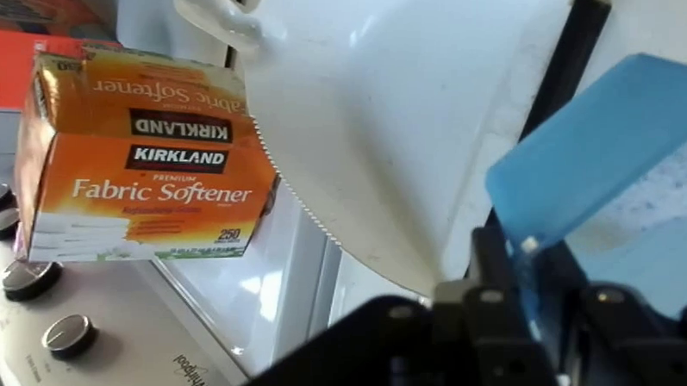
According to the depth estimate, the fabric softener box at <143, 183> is 50 centimeters from the camera.
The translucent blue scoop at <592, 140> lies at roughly 16 centimeters from the camera.
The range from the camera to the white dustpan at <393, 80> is 44 centimeters.
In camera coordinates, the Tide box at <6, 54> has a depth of 76 centimeters.
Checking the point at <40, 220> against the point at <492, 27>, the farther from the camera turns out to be the point at <40, 220>.
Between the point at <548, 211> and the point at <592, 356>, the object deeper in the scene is the point at <548, 211>.
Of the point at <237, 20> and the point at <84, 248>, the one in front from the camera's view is the point at <237, 20>.
